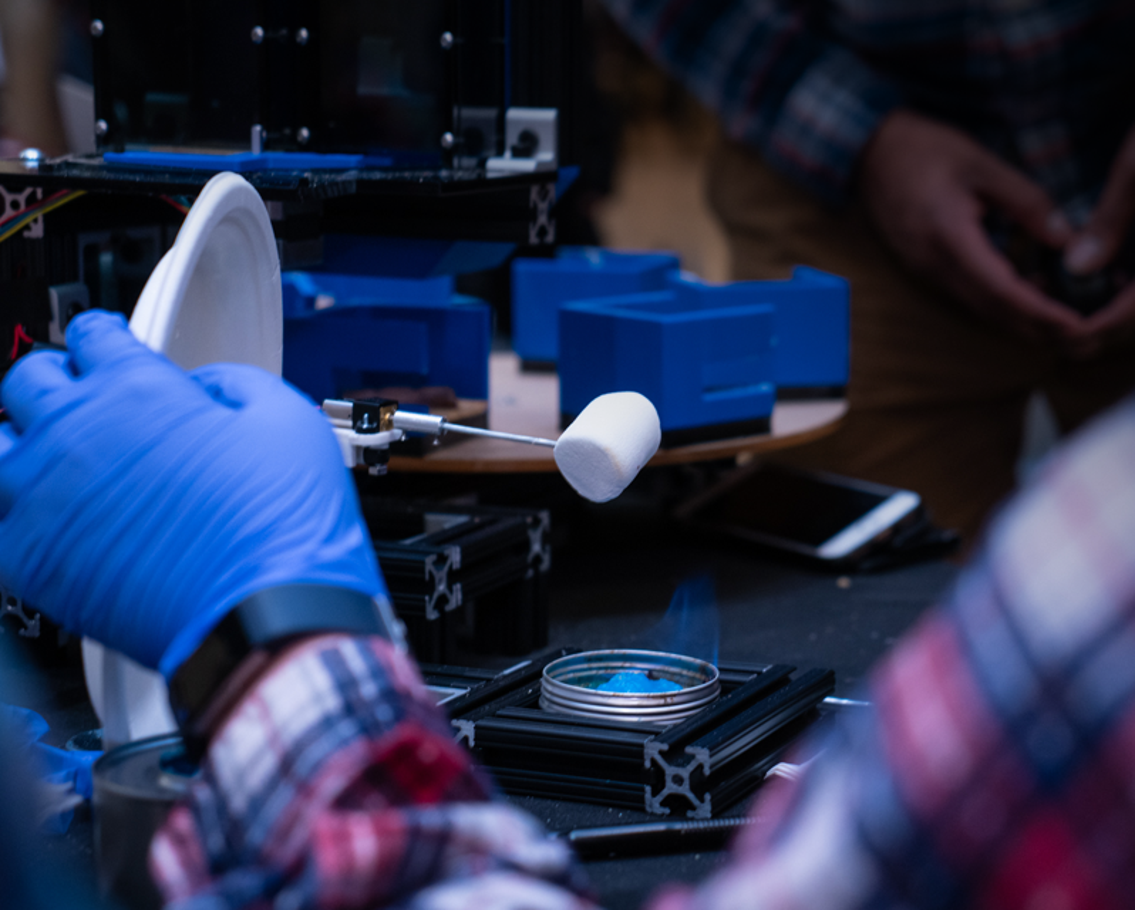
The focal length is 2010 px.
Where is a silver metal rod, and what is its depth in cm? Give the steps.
Pixel: (497, 434)
Edges: (441, 425), (555, 444)
Size in the image = sqrt((555 - 441)^2 + (444 - 425)^2) = 116 px
Actual size: about 3.4 cm
Distance = focal length * actual size / size in the image = 2010 * 3.4 / 116 = 58.9 cm
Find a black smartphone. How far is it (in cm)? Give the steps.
Pixel: (805, 512)
Edges: (683, 504), (922, 518)
Size in the image = sqrt((922 - 683)^2 + (518 - 504)^2) = 239 px
Actual size: about 11.2 cm
Distance = focal length * actual size / size in the image = 2010 * 11.2 / 239 = 94.2 cm
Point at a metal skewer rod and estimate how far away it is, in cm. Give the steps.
Pixel: (447, 427)
Edges: (390, 418), (555, 444)
Size in the image = sqrt((555 - 390)^2 + (444 - 418)^2) = 167 px
Actual size: about 5.1 cm
Distance = focal length * actual size / size in the image = 2010 * 5.1 / 167 = 61.4 cm
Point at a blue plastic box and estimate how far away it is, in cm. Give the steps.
Pixel: (673, 357)
Edges: (562, 340), (773, 374)
Size in the image = sqrt((773 - 562)^2 + (374 - 340)^2) = 214 px
Actual size: about 9.3 cm
Distance = focal length * actual size / size in the image = 2010 * 9.3 / 214 = 87.4 cm
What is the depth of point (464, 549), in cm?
72.7
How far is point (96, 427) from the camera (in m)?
0.497
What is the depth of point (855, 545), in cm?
89.0
